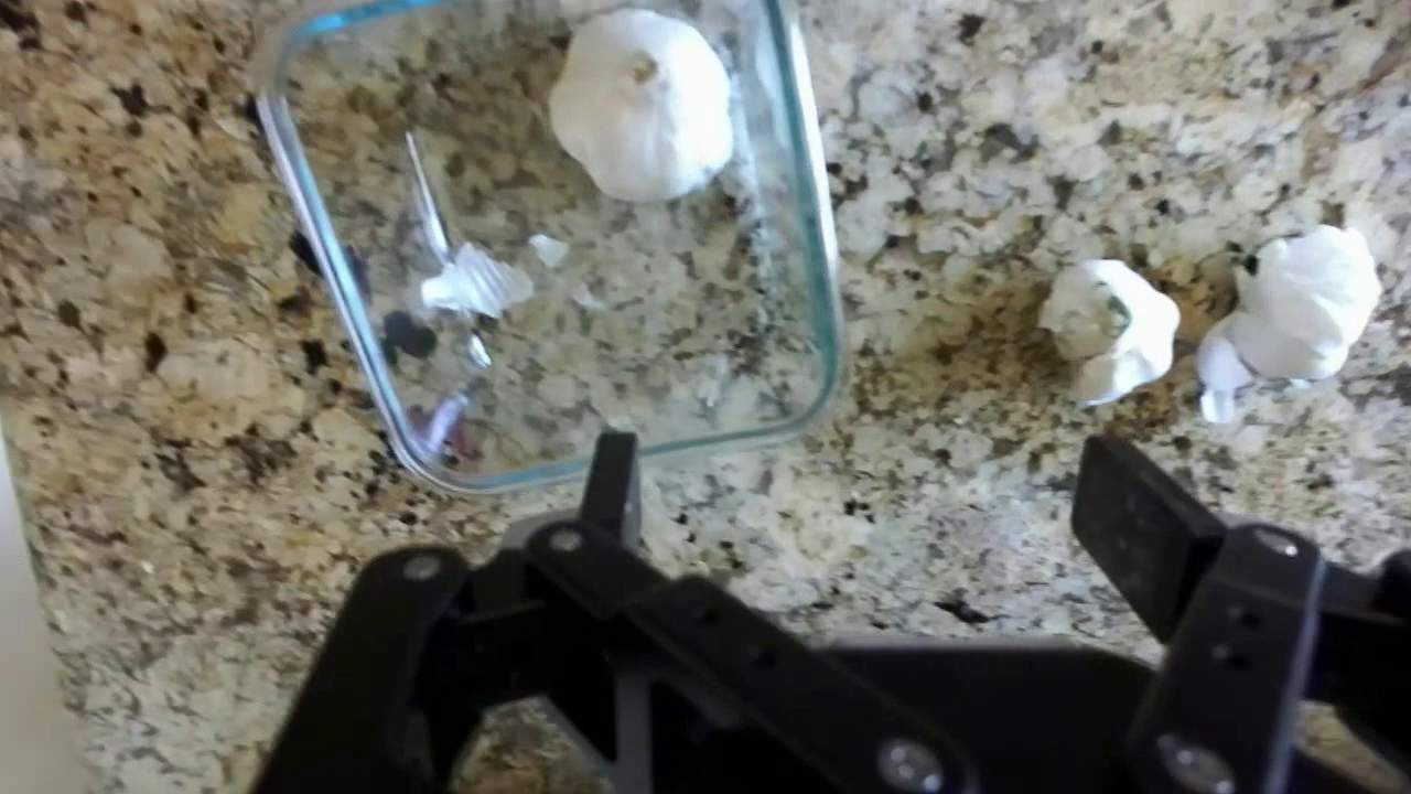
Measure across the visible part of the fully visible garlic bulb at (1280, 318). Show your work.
Real size ≈ 4.6 cm
Edge pixels: (1257, 266), (1307, 380)
Size in pixels = √((1307 − 1257)² + (380 − 266)²) = 124 px
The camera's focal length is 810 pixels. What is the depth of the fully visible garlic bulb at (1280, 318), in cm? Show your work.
Depth = focal length × real size / size in pixels = 810 × 4.6 / 124 = 30.0 cm
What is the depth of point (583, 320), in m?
0.33
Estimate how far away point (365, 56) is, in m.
0.30
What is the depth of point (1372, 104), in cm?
29.4
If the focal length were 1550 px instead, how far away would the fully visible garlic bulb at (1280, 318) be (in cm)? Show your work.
Depth = focal length × real size / size in pixels = 1550 × 4.6 / 124 = 57.5 cm
